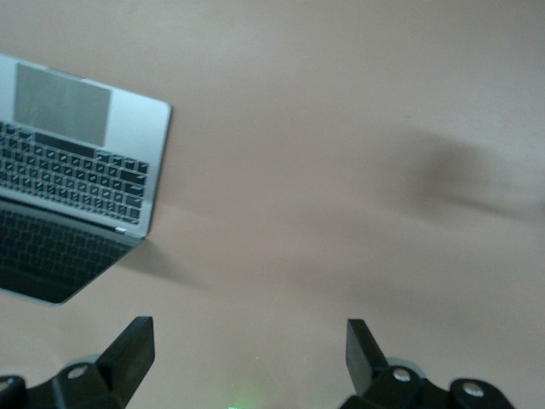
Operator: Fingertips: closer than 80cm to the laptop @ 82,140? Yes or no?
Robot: Yes.
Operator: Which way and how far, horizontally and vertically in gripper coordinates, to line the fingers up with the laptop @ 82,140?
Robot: 26.9cm to the left / 11.9cm up.
